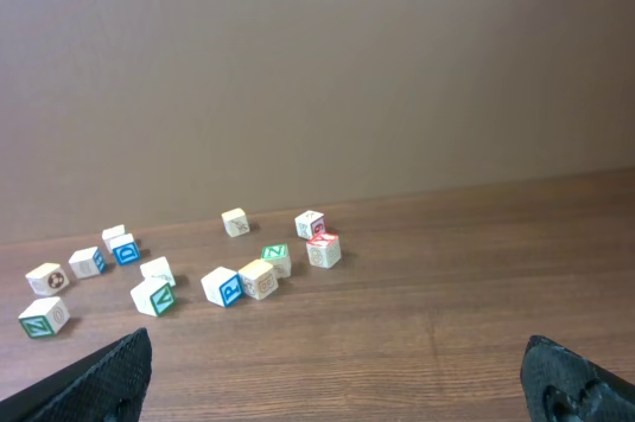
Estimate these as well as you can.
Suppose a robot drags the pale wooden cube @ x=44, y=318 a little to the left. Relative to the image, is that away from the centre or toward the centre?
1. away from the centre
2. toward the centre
1. away from the centre
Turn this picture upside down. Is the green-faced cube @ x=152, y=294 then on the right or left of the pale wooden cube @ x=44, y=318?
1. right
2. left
2. left
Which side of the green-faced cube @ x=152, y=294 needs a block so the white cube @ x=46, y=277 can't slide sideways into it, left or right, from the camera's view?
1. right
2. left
2. left
